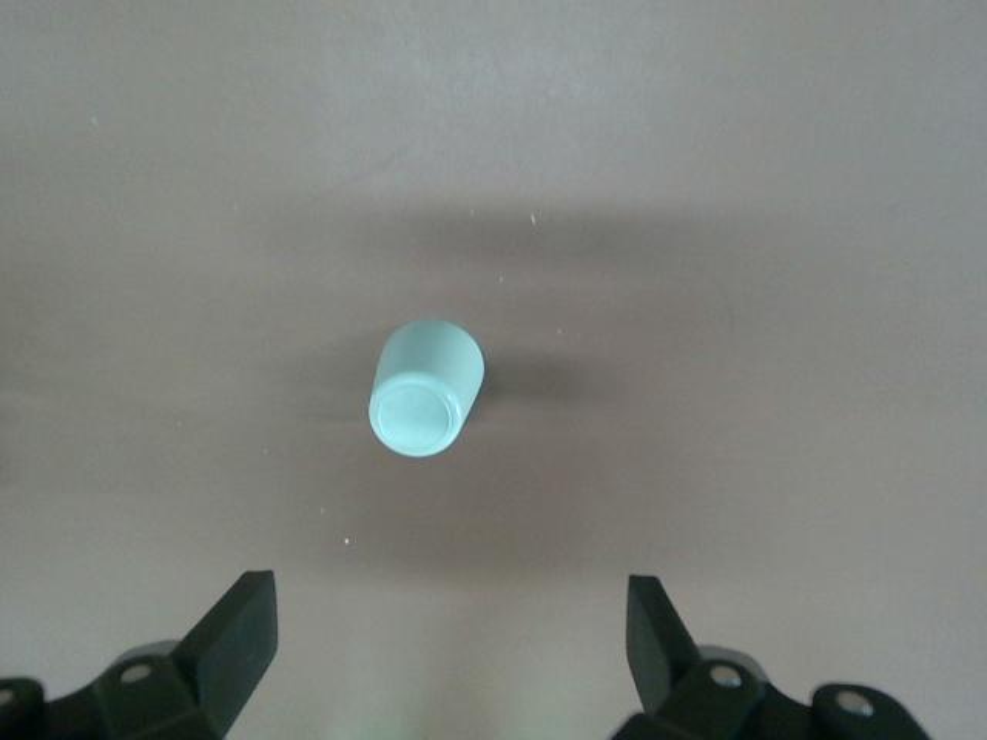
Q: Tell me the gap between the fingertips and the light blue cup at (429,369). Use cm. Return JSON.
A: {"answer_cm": 20.8}
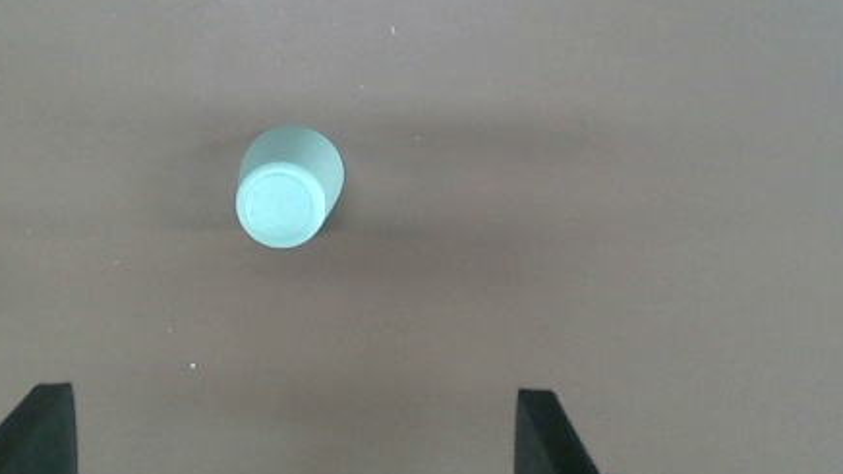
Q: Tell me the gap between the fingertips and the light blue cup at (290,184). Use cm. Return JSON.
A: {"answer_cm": 30.3}
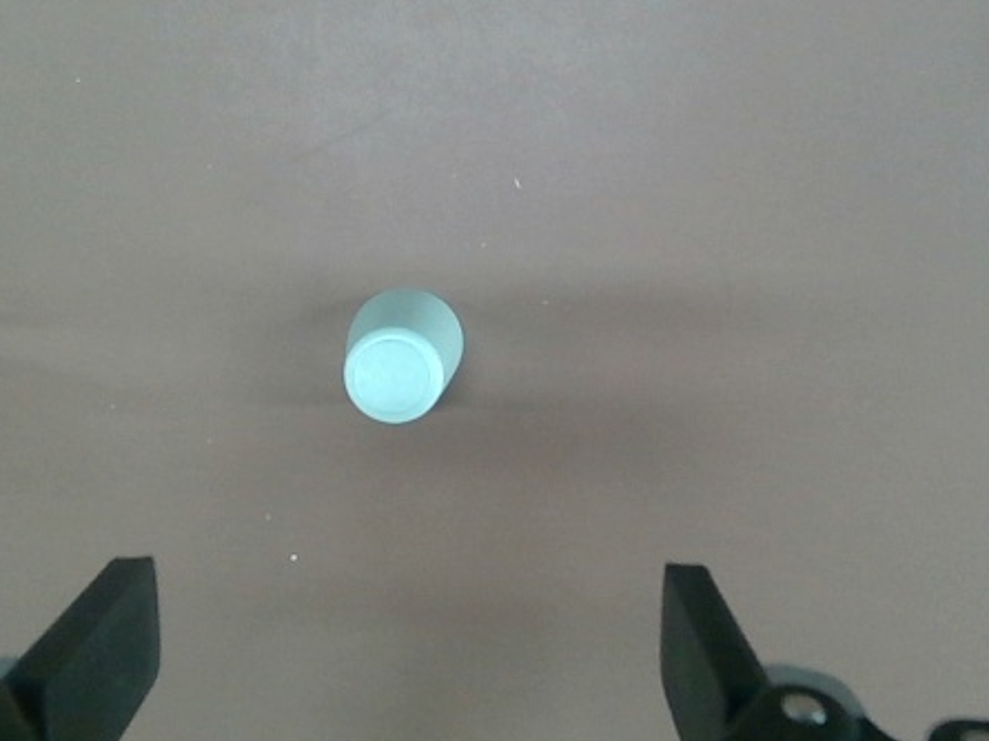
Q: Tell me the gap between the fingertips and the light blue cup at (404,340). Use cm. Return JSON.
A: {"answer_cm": 32.0}
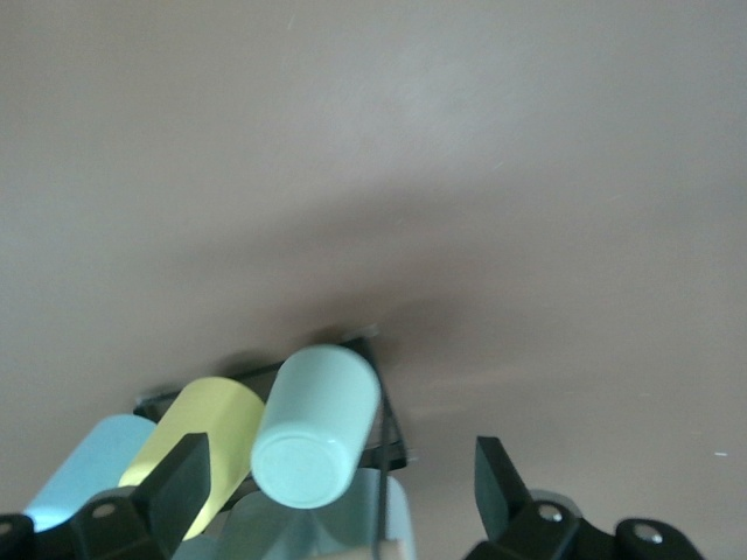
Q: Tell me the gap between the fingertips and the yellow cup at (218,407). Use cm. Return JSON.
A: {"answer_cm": 16.5}
